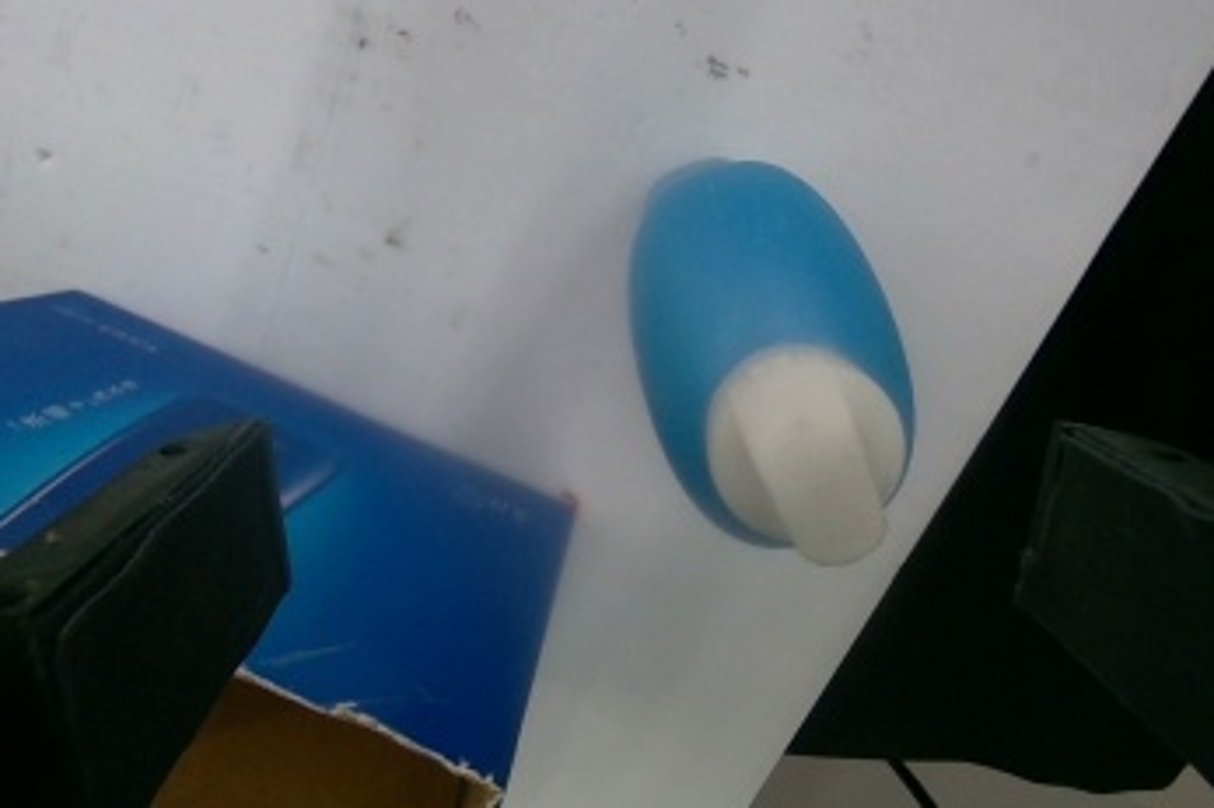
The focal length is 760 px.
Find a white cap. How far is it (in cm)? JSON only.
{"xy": [806, 449], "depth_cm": 12.1}
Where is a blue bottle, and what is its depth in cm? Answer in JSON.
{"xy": [771, 362], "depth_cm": 13.0}
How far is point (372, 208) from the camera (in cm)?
31.2
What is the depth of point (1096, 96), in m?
0.28
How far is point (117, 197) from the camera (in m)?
0.32
